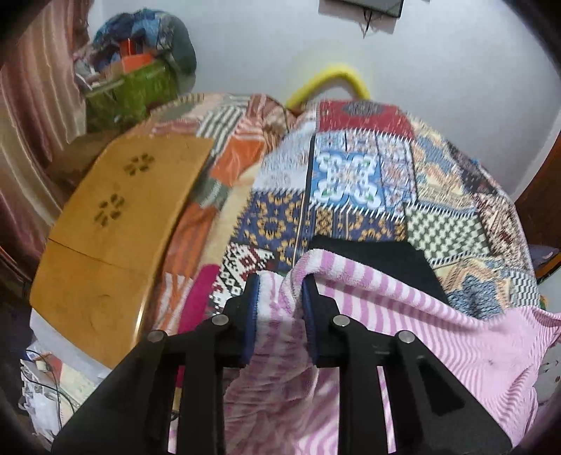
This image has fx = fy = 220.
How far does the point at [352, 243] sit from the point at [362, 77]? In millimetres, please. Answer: 1151
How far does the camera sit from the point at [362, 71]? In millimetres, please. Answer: 913
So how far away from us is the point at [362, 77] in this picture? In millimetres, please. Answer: 948
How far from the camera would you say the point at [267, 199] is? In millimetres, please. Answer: 361
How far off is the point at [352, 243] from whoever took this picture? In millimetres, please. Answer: 288
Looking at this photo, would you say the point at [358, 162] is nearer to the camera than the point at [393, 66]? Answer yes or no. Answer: yes
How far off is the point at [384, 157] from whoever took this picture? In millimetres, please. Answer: 378
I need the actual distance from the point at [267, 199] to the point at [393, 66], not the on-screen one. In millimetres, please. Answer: 1177
